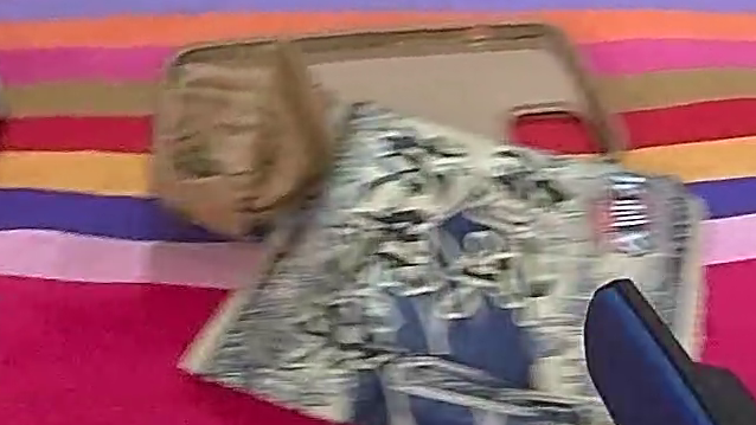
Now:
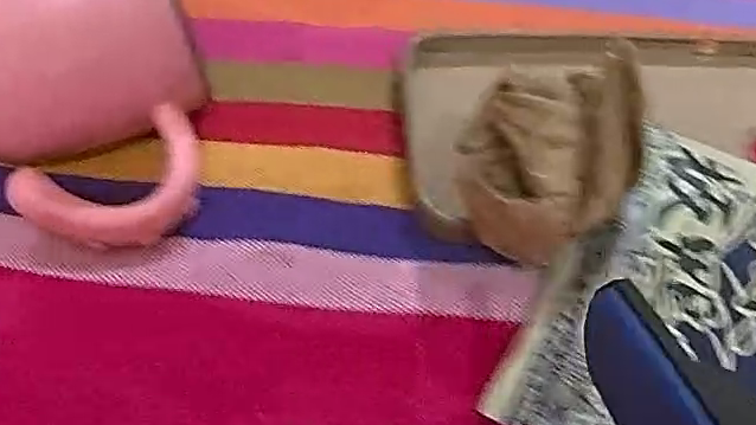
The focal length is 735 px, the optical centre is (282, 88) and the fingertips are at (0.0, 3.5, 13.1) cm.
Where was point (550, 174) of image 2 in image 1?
[229, 156]
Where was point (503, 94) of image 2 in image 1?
[186, 89]
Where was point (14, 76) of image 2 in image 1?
out of view
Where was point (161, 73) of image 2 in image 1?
out of view
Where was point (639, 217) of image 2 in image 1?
[343, 193]
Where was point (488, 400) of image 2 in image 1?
[189, 357]
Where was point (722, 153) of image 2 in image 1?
[456, 131]
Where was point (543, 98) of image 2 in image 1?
[221, 90]
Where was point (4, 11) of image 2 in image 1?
out of view
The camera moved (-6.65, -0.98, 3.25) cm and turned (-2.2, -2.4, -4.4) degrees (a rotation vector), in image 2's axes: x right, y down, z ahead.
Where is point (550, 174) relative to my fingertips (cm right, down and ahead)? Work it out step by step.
Same point in image 1: (229, 156)
Lens distortion: small
With the camera's turn undone = (229, 156) rotated by (2.2, 2.4, 4.4) degrees = (256, 124)
Disparity in x = 256 - 550 = -294 px
Pixels from centre = 256 - 282 = -26 px
Depth = (focal length × move right - pixels from centre × move ahead) / disparity = (735 × (-6.65) - (-26) × 3.25) / (-294) = (-4887.75 - (-84.5)) / (-294) = -4803.25 / (-294) = 16.3 cm
Right of the camera ≈ 6.3 cm
Down from the camera ≈ 2.0 cm
Offset = (right, down, depth) - fingertips = (6.3, 2.0, 16.3) - (0.0, 3.5, 13.1) = (6.3, -1.5, 3.2) cm
Between the fingers? no
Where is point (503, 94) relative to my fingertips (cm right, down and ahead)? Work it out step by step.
Same point in image 1: (186, 89)
Lens distortion: small
With the camera's turn undone = (186, 89) rotated by (2.2, 2.4, 4.4) degrees = (218, 55)
Disparity in x = 218 - 503 = -285 px
Pixels from centre = 218 - 282 = -64 px
Depth = (focal length × move right - pixels from centre × move ahead) / disparity = (735 × (-6.65) - (-64) × 3.25) / (-285) = (-4887.75 - (-208)) / (-285) = -4679.75 / (-285) = 16.4 cm
Right of the camera ≈ 5.1 cm
Down from the camera ≈ 0.1 cm
Offset = (right, down, depth) - fingertips = (5.1, 0.1, 16.4) - (0.0, 3.5, 13.1) = (5.1, -3.4, 3.3) cm
Between the fingers? no
